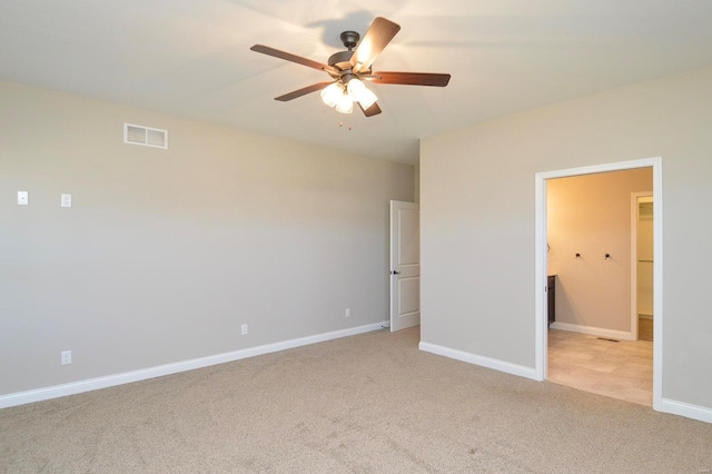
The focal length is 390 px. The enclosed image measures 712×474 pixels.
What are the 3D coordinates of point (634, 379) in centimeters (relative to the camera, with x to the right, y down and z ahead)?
(267, 137, 370)

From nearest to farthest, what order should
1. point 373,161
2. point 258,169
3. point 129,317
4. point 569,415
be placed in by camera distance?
point 569,415, point 129,317, point 258,169, point 373,161

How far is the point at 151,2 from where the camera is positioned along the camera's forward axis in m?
2.11

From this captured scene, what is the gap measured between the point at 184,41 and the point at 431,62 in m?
1.67

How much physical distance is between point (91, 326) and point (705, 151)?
5251 mm

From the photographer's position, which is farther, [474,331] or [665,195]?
[474,331]

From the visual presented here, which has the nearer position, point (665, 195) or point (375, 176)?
point (665, 195)

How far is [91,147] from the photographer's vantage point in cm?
353

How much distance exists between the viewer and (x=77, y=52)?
2668 mm

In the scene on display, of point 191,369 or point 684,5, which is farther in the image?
point 191,369

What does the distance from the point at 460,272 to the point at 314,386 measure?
2.03 meters

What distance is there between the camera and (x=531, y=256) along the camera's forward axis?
3795 mm

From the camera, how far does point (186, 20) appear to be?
2.27 metres

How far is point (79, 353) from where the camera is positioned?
3449 millimetres

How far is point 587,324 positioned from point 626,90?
362 cm

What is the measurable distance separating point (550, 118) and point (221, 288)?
12.5 ft

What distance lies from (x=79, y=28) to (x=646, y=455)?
4.39 metres

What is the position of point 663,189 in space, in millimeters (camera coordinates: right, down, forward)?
(2415, -371, 3033)

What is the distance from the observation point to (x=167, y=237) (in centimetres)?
395

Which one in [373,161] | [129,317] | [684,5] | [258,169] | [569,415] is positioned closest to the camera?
[684,5]

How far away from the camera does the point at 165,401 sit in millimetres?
3236

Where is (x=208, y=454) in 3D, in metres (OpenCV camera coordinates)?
(-0.93, 1.37, 2.44)

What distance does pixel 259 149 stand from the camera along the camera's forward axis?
15.2ft
